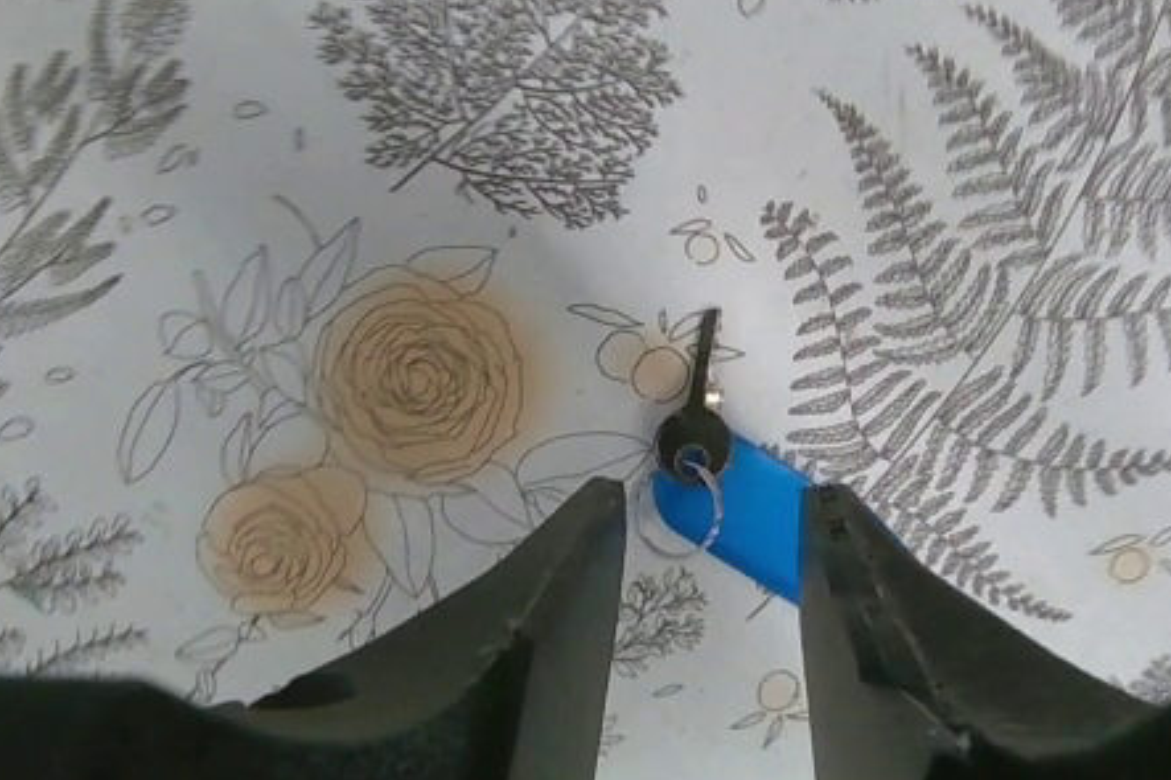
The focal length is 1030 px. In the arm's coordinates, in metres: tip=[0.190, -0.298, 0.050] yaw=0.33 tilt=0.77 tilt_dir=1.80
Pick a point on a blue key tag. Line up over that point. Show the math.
Blue key tag: at (762, 490)
Going straight down, the gripper lands at: (688, 455)
Error right in the image: about 0.014 m
Error up in the image: about -0.007 m
Image right, in the arm's axes = (cos(yaw), sin(yaw)) = (cos(0.33), sin(0.33)) = (0.946, 0.324)
Image up, in the arm's axes = (-sin(yaw), cos(yaw)) = (-0.324, 0.946)
Move = error right * image right + error up * image up = 0.014 * (0.946, 0.324) + (-0.007) * (-0.324, 0.946) = (0.016, -0.002) m
Target = tip + move = (0.190, -0.298) + (0.016, -0.002) = (0.206, -0.300) m
Distance to move = sqrt(0.016^2 + (-0.002)^2) = 0.016 m
Lined up before moving (within 0.02 m)? 0.016 < 0.02, so yes
